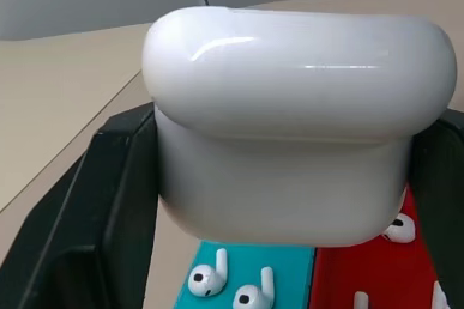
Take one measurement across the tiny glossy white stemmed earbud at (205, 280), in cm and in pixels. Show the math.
Actual span: about 2.2 cm
Endpoints: (190, 292), (227, 264)
Span in the image = sqrt((227 - 190)^2 + (292 - 264)^2) = 46 px
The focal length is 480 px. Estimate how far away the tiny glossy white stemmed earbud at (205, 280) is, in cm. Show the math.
Distance from the camera = focal length * actual span / span in the image = 480 * 2.2 / 46 = 23.0 cm
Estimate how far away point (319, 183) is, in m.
0.087
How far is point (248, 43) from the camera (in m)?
0.071
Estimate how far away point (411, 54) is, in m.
0.070
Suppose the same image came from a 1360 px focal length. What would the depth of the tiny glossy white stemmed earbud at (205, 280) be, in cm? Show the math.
Distance from the camera = focal length * actual span / span in the image = 1360 * 2.2 / 46 = 65.0 cm
